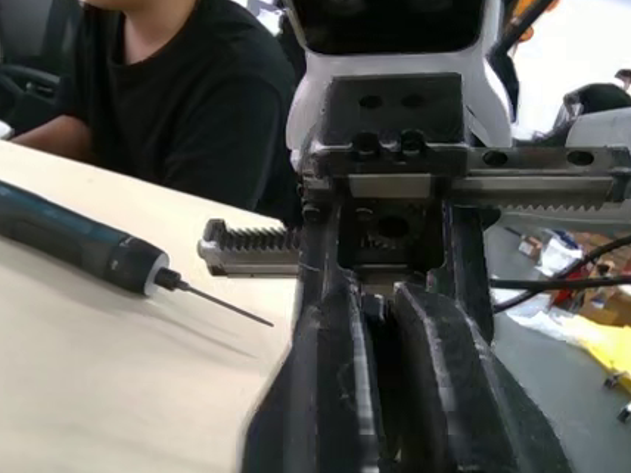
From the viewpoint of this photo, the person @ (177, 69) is 87 cm away.
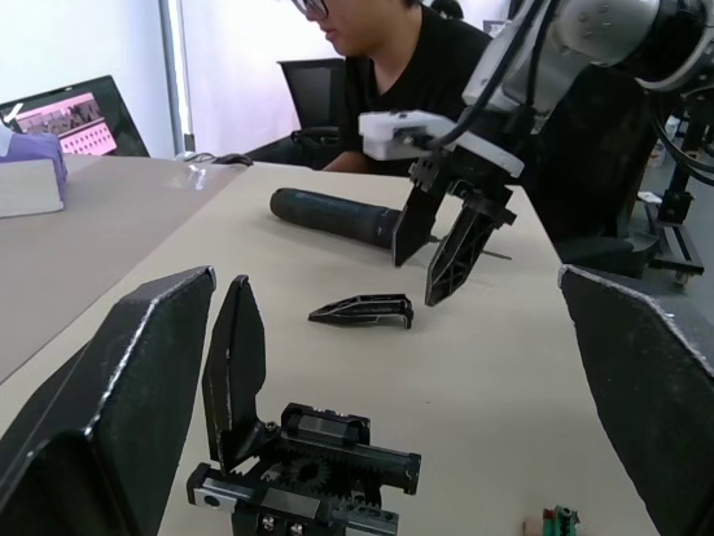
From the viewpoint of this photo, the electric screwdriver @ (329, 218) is 53 cm away.
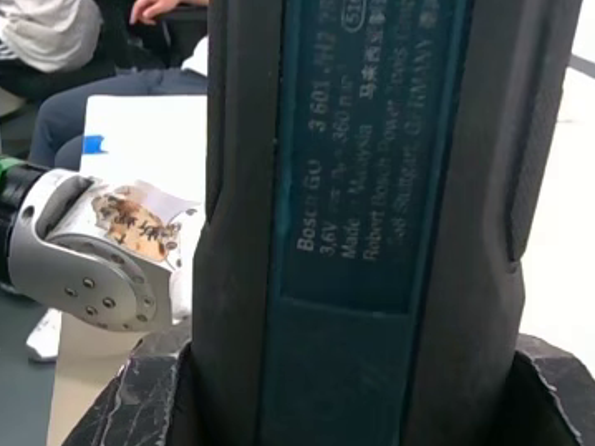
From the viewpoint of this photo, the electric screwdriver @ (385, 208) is 6 cm away.
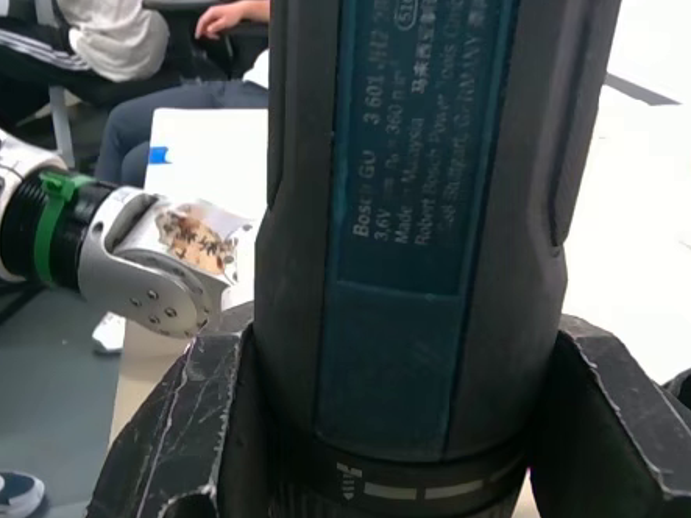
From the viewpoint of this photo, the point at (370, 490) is 7 cm away.
